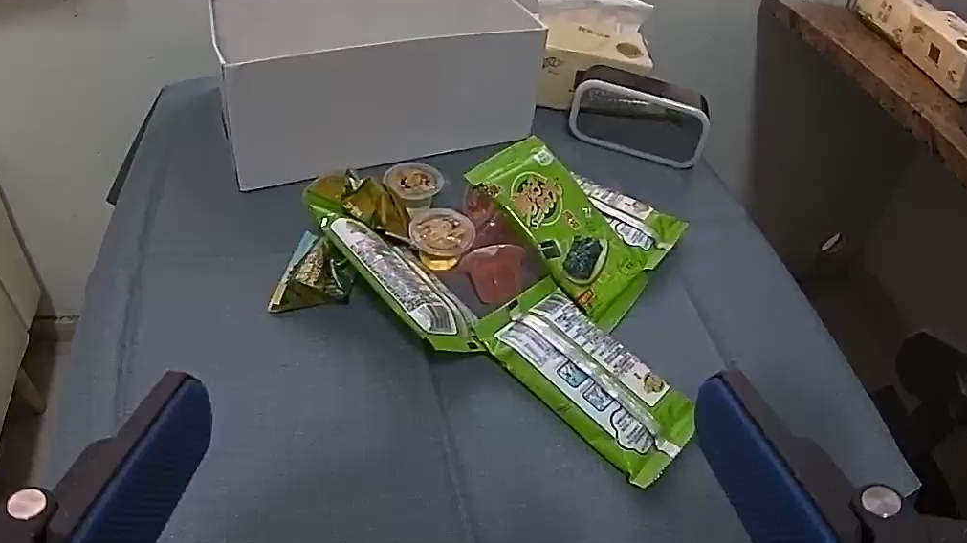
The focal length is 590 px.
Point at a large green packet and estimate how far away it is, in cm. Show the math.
Position in the image: (524, 176)
Edges: (498, 153), (631, 304)
Apparent size = √((631 - 498)² + (304 - 153)²) = 201 px
Real size ≈ 15.1 cm
Distance from the camera = focal length · real size / apparent size = 590 · 15.1 / 201 = 44.3 cm
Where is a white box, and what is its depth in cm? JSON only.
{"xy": [397, 63], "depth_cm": 46.8}
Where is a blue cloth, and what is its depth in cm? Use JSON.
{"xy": [385, 521], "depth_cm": 28.5}
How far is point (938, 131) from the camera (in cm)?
50.4
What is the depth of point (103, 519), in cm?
6.5
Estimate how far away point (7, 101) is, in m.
0.666
